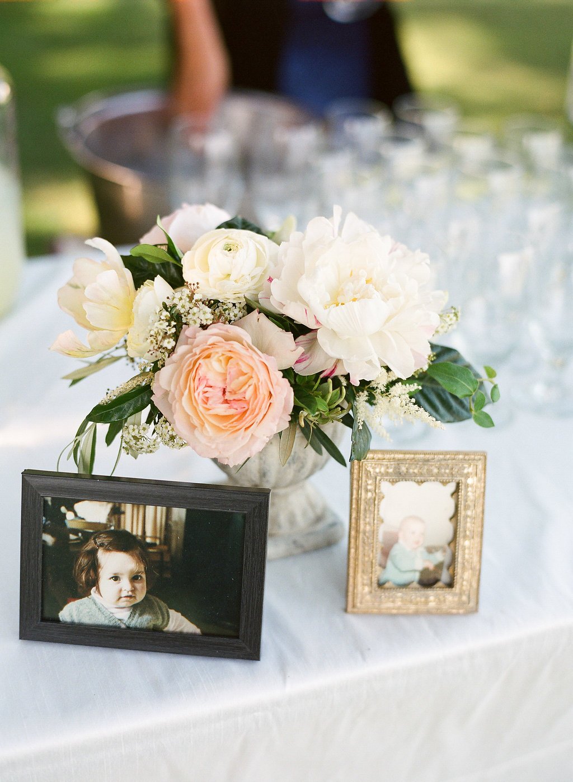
What's the distance from my viewpoint to the black wooden picture frame located at column 156, row 498 in millimetres? Tell me briefly.
Estimated at 925 mm.
Is the distance from the camera to the stemmed glassware located at column 204, row 164 greater than the distance to the spot at pixel column 408, row 604? Return a boolean.
true
What's farther from the viewpoint: the stone footed urn vase located at column 292, row 496 or the silver ice bucket located at column 144, row 149? Tell me briefly.
The more distant is the silver ice bucket.
